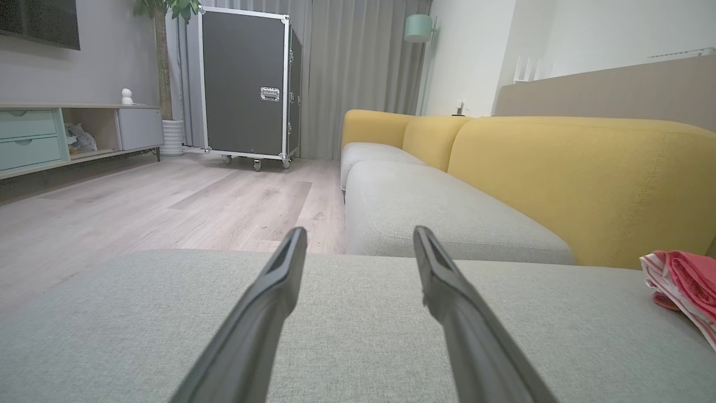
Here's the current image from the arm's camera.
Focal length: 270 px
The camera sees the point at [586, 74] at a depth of 110.2 cm.
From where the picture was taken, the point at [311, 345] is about 25.2 cm away.
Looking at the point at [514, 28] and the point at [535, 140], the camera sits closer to the point at [535, 140].
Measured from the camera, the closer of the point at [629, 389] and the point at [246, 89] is the point at [629, 389].
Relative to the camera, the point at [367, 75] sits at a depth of 337.3 cm.
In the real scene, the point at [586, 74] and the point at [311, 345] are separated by 149.1 cm, point to point.
